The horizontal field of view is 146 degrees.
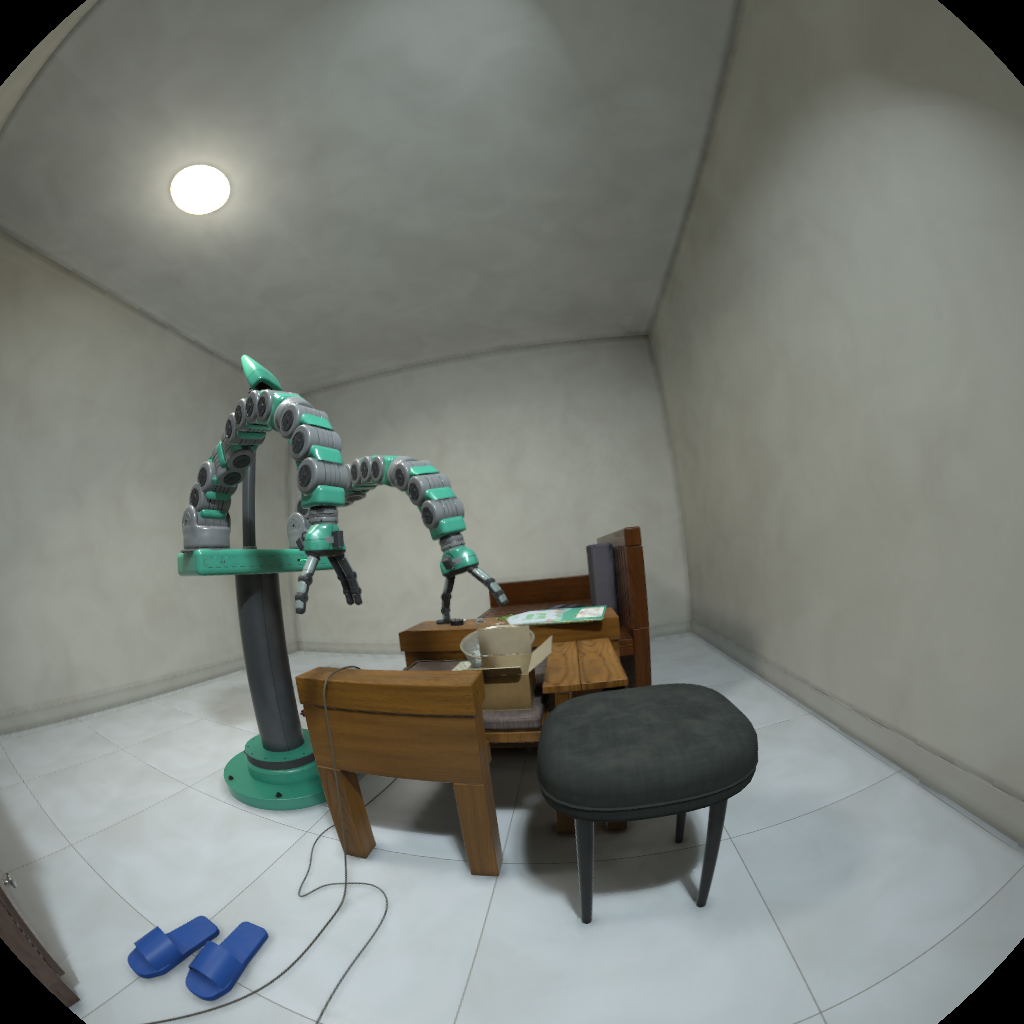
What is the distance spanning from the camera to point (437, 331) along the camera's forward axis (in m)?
2.97

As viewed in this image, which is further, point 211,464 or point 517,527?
point 517,527

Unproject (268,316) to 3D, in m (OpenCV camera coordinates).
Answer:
(-1.765, -1.417, 2.297)

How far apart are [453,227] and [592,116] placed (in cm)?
100.4

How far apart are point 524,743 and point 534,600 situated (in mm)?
1711

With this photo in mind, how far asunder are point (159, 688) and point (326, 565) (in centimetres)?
192.7

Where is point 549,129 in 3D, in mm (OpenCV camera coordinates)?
(168, -1717, 1215)

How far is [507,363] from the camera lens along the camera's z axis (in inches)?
132.96

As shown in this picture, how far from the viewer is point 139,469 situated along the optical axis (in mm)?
1829

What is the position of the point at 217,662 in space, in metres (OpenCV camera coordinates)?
(-2.241, 1.145, 2.330)

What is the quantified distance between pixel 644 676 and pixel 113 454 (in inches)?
126.30

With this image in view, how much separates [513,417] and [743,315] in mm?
2112

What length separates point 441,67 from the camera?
0.84 metres

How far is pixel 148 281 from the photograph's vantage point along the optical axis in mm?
1480

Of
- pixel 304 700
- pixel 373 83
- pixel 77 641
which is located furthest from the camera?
pixel 77 641

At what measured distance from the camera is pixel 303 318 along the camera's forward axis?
2.44 metres

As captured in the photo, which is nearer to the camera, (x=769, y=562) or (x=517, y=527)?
(x=769, y=562)

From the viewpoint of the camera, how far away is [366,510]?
3.42m

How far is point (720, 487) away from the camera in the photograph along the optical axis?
2183 millimetres

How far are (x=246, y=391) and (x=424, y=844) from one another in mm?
3650

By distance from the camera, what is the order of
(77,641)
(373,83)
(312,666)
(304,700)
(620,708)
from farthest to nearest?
(312,666) > (77,641) > (373,83) > (304,700) > (620,708)

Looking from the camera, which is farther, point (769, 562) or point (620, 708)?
point (769, 562)

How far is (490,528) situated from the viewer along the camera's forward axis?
325.7 cm
